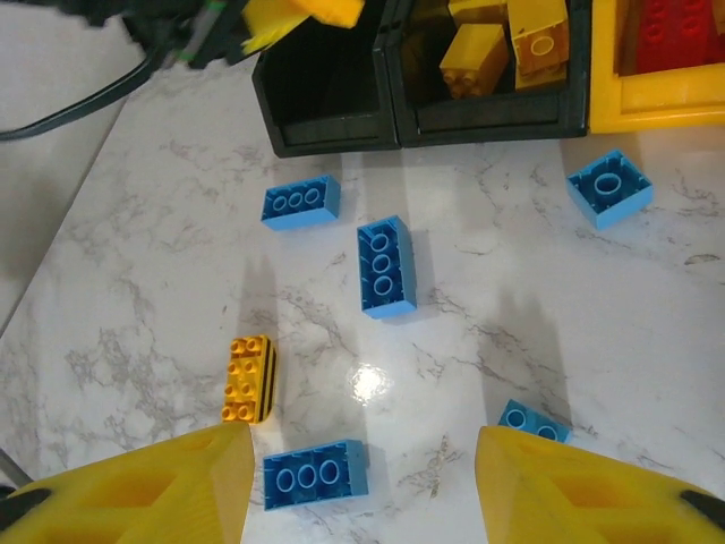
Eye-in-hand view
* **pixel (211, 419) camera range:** 0.348 metres
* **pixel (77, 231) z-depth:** 0.563 metres
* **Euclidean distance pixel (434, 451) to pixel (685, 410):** 0.128 metres
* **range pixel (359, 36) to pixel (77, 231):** 0.422 metres
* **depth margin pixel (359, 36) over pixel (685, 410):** 0.215 metres
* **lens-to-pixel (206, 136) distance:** 0.498 metres
